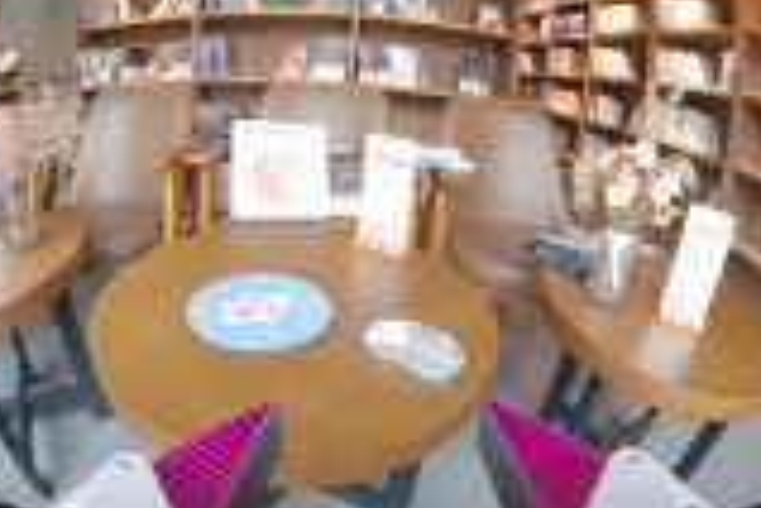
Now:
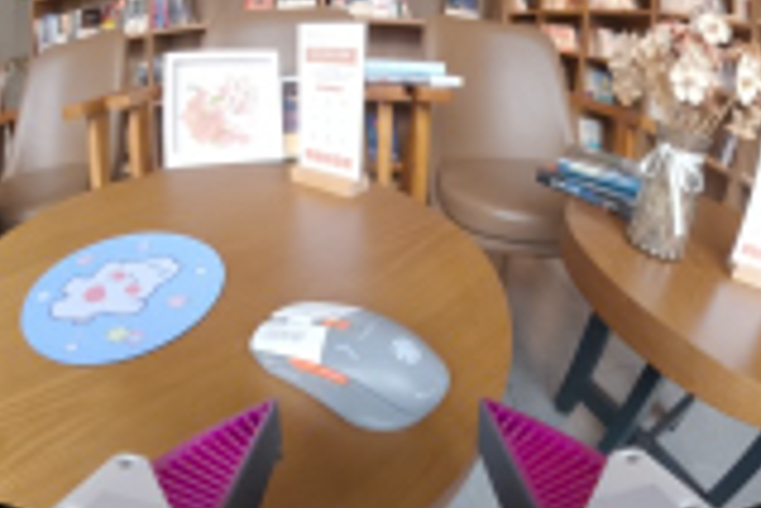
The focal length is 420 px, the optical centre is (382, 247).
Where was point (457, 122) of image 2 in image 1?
[467, 192]
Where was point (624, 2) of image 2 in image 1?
[623, 70]
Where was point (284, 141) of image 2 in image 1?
[330, 203]
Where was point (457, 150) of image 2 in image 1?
[466, 216]
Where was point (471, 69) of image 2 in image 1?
[481, 150]
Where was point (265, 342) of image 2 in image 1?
[374, 338]
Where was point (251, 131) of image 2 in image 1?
[302, 192]
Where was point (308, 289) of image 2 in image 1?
[384, 315]
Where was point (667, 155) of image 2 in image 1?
[609, 237]
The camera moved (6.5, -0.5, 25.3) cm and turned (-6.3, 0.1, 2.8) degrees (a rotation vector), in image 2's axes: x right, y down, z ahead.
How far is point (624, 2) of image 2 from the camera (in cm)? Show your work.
In image 1: (623, 70)
Lens distortion: too large to triangulate
Depth ~ 198.1 cm
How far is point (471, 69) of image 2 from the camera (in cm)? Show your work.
In image 1: (481, 150)
Lens distortion: too large to triangulate
Depth ~ 108.3 cm
